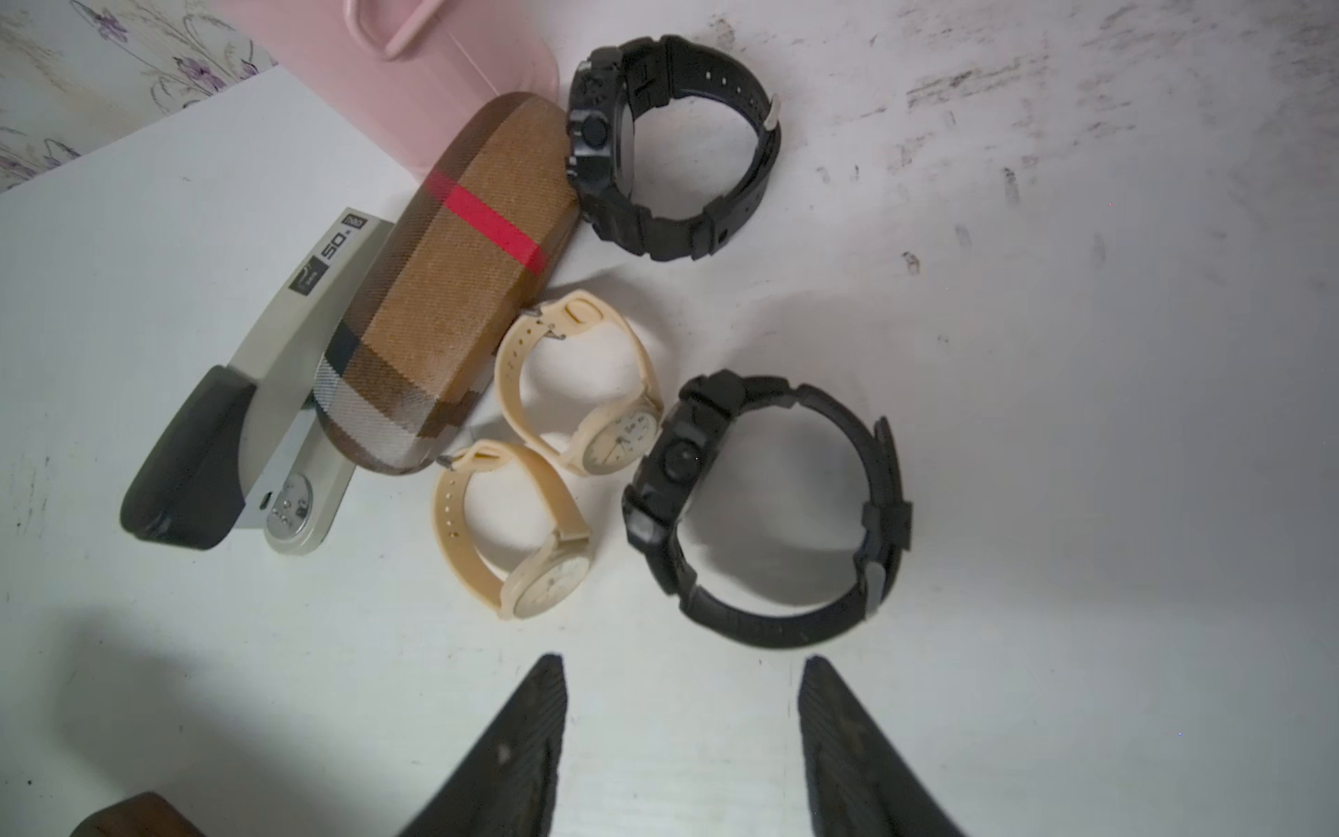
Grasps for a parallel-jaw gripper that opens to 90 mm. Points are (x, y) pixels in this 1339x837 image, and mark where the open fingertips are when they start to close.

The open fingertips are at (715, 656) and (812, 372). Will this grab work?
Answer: Yes

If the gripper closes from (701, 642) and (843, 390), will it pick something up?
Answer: Yes

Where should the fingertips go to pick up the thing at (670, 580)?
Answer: [[761, 679], [781, 366]]

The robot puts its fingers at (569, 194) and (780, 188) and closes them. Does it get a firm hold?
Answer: Yes

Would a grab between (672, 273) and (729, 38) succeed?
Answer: Yes

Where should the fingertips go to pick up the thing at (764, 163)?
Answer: [[569, 216], [788, 93]]

